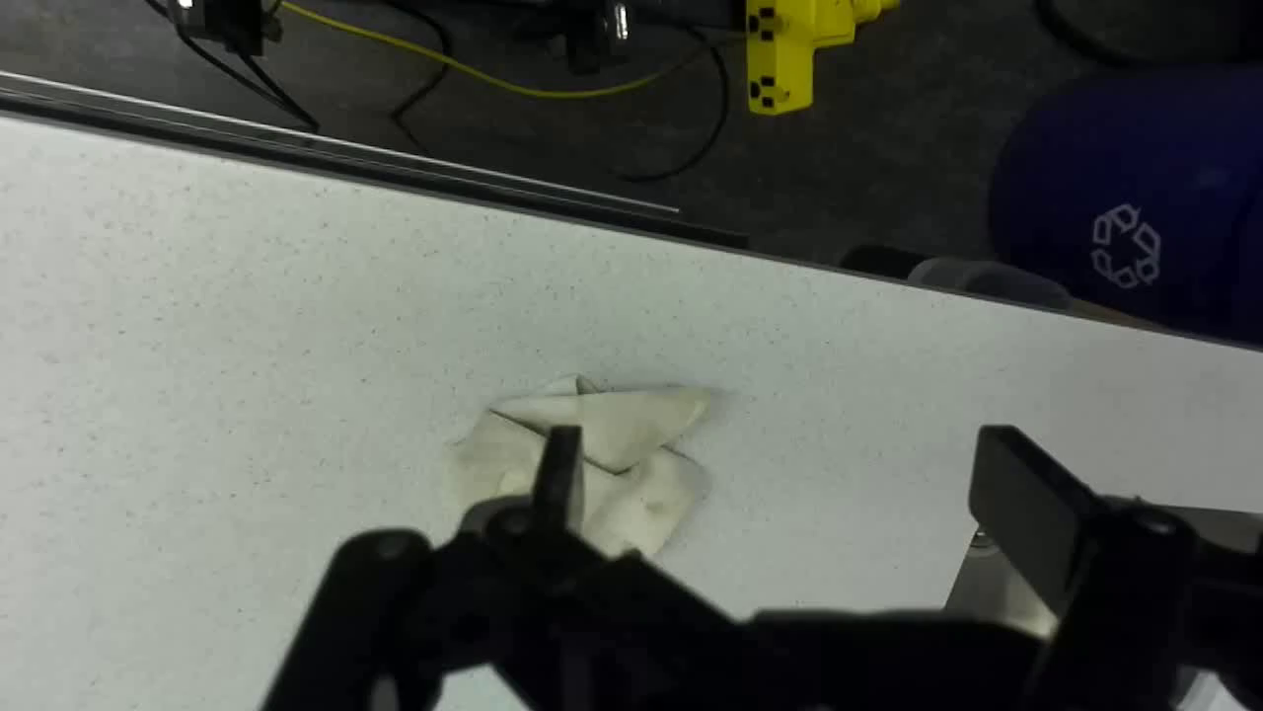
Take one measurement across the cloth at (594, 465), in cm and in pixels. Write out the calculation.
True size ≈ 16.9 cm
Opposite edges: (450, 451), (699, 476)
Size in the image = √((699 - 450)² + (476 - 451)²) = 250 px
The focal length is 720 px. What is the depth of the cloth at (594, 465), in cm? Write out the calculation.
Depth = focal length × true size / size in the image = 720 × 16.9 / 250 = 48.7 cm
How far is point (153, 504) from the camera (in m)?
0.425
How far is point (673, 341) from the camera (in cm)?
47.1
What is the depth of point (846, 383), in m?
0.515
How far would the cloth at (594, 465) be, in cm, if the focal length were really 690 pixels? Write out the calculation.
Depth = focal length × true size / size in the image = 690 × 16.9 / 250 = 46.6 cm
